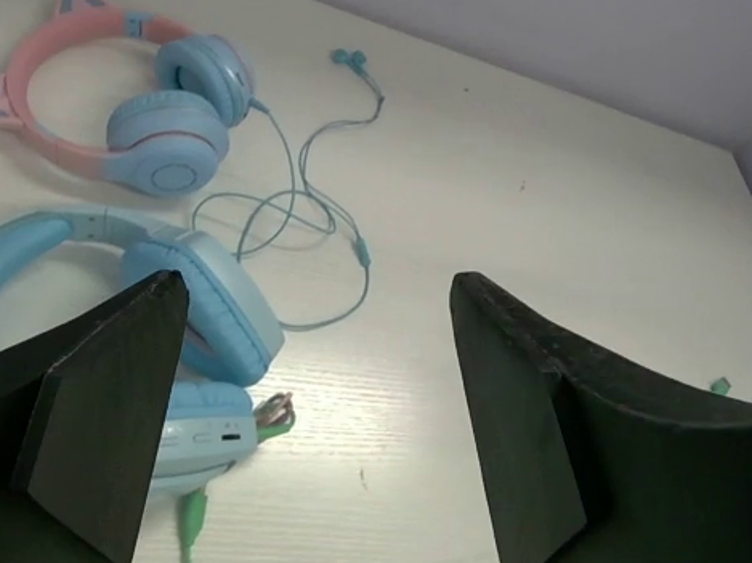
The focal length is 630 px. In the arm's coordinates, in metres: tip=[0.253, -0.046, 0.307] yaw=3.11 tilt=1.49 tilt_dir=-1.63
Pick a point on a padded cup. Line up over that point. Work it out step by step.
Padded cup: at (201, 64)
Spot straight below the gripper: (126, 497)
Gap right in the picture ≈ -0.009 m (as if seen from straight overhead; perspective puts the point's pixel right of the landing spot)
Gap up in the picture ≈ 0.299 m
Picture right, in the arm's axes = (cos(yaw), sin(yaw)) = (cos(3.11), sin(3.11)) = (-1.000, 0.032)
Picture up, in the arm's axes = (-sin(yaw), cos(yaw)) = (-0.032, -1.000)
Move = gap right × picture right + gap up × picture up = -0.009 × (-1.000, 0.032) + 0.299 × (-0.032, -1.000) = (-0.001, -0.299) m
Target = tip + move = (0.253, -0.046) + (-0.001, -0.299) = (0.252, -0.345) m
Distance to move = √((-0.001)² + (-0.299)²) = 0.299 m
Lined up before moving (within 0.02 m)? 0.299 ≥ 0.02, so no
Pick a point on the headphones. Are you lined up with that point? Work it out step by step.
Headphones: at (165, 149)
Spot straight below the gripper: (126, 497)
Gap right in the picture ≈ -0.022 m (as if seen from straight overhead; perspective puts the point's pixel right of the landing spot)
Gap up in the picture ≈ 0.215 m
Picture right, in the arm's axes = (cos(yaw), sin(yaw)) = (cos(3.11), sin(3.11)) = (-1.000, 0.032)
Picture up, in the arm's axes = (-sin(yaw), cos(yaw)) = (-0.032, -1.000)
Move = gap right × picture right + gap up × picture up = -0.022 × (-1.000, 0.032) + 0.215 × (-0.032, -1.000) = (0.015, -0.216) m
Target = tip + move = (0.253, -0.046) + (0.015, -0.216) = (0.268, -0.262) m
Distance to move = √(0.015² + (-0.216)²) = 0.217 m
Lined up (within 0.02 m)? 0.217 ≥ 0.02, so no
